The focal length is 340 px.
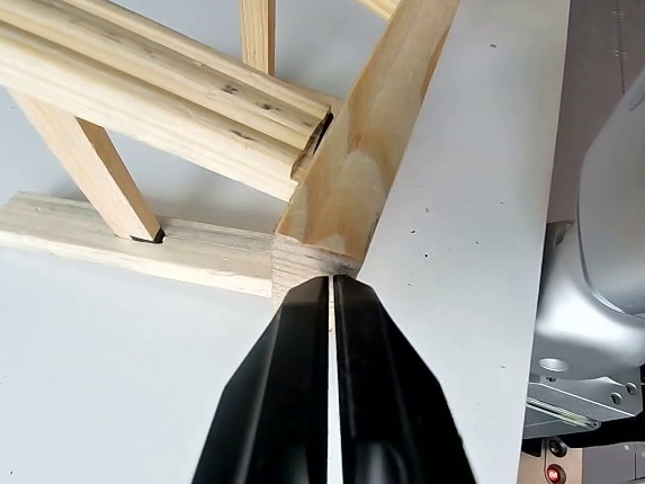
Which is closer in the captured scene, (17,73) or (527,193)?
(17,73)

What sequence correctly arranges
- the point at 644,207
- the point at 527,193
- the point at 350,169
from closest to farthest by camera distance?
the point at 350,169 → the point at 644,207 → the point at 527,193

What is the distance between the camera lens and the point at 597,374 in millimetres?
266

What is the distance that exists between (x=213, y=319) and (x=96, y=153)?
11.6 cm

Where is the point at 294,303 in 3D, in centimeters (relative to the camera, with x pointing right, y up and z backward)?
(-0.7, -1.5, -8.0)

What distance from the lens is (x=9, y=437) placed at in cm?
17.5

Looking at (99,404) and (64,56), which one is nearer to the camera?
(64,56)

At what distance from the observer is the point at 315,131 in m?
0.115

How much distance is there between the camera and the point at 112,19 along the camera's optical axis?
12.3 centimetres

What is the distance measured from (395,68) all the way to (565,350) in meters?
0.246

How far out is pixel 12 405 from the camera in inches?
7.23

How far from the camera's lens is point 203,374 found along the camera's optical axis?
20.0 centimetres

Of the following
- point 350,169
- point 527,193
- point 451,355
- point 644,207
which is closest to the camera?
point 350,169

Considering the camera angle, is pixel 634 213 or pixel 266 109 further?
pixel 634 213

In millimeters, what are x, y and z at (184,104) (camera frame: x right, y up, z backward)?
(-44, 44, -112)

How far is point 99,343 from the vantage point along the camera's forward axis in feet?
0.675

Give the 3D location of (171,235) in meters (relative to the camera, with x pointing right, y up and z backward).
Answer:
(-0.095, 0.004, -0.216)

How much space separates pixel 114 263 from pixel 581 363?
0.351m

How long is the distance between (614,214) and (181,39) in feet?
0.715

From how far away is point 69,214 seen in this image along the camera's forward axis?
22.7cm

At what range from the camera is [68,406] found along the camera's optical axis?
185 mm

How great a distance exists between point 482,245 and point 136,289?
0.251 m

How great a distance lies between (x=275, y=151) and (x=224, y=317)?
142 millimetres
